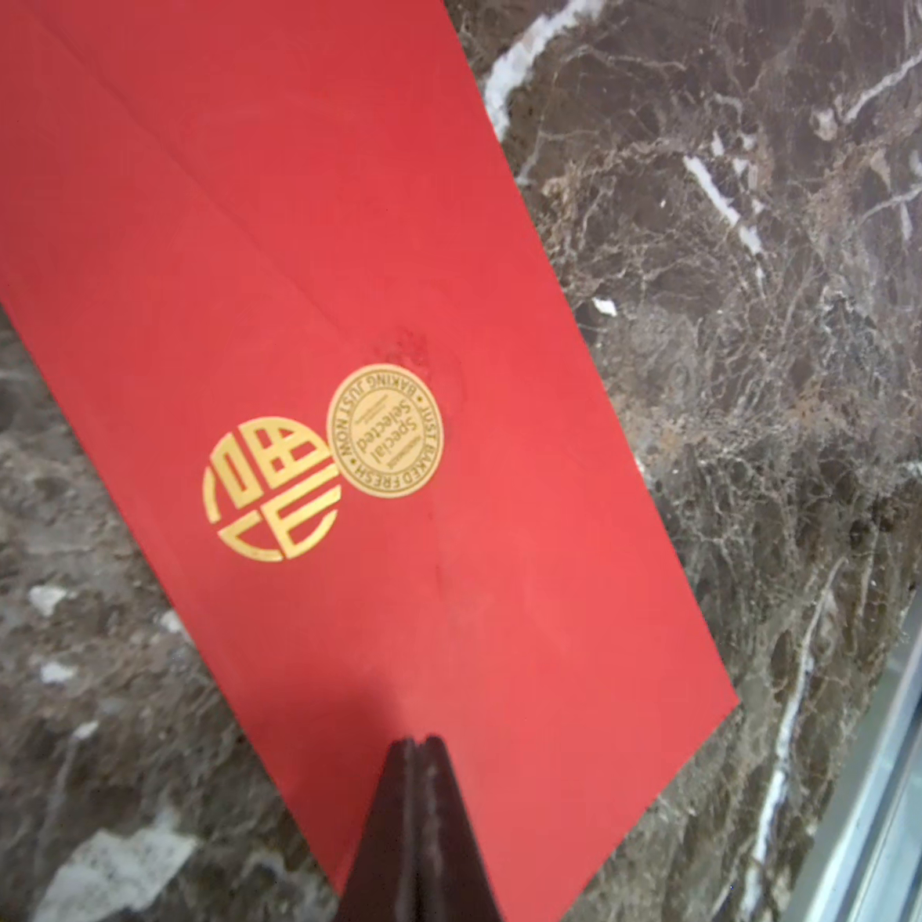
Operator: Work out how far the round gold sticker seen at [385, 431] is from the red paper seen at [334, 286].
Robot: 1.2 in
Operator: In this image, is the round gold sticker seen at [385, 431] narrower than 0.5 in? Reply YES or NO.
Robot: NO
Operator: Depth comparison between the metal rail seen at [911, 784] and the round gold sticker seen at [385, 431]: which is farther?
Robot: the metal rail
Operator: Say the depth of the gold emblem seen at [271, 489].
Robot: 4.0 in
